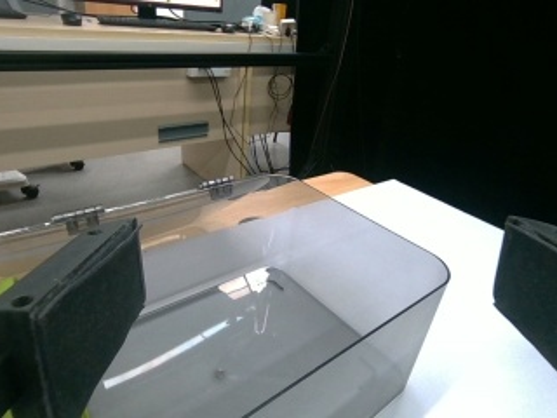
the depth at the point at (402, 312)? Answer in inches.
7.4 in
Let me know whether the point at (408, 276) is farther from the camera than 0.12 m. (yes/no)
Yes
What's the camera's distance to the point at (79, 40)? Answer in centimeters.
109.4 cm
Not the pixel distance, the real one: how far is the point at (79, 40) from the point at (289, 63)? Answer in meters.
0.652 m
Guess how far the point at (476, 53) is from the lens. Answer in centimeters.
119.2 cm
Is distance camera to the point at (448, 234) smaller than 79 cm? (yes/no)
Yes
